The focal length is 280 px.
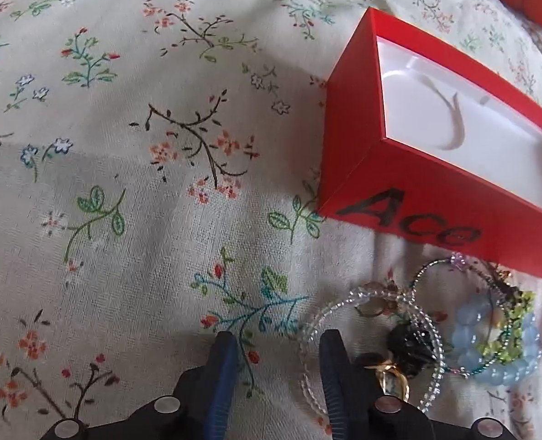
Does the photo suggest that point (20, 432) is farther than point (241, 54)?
No

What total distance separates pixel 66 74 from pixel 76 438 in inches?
6.33

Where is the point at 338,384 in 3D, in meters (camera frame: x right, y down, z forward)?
(0.019, 0.045, 0.084)

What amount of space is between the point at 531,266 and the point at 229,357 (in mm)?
184

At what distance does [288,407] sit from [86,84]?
17.0cm

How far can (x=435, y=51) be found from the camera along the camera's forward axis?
15.0 cm

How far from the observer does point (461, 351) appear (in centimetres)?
13.1

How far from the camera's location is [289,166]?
15.3 cm

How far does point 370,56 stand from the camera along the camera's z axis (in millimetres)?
123

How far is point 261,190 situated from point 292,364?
72mm

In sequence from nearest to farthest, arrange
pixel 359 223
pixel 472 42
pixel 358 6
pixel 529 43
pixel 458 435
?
pixel 458 435, pixel 359 223, pixel 358 6, pixel 472 42, pixel 529 43

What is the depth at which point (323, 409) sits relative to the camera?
113mm

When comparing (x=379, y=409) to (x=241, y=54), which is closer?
(x=379, y=409)

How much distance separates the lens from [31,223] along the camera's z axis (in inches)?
4.18

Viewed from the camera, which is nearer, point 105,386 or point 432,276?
point 105,386

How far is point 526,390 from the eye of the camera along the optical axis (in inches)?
5.36

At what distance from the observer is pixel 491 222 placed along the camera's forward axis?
12.6cm

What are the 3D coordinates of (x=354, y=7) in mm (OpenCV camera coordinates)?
(70, -186, 242)

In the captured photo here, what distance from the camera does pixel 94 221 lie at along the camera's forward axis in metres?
0.116

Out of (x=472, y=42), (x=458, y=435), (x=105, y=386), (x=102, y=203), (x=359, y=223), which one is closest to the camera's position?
(x=458, y=435)

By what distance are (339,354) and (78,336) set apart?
0.295 ft

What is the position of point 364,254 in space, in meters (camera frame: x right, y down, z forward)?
(0.043, 0.015, 0.148)

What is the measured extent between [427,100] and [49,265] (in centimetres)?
18.7
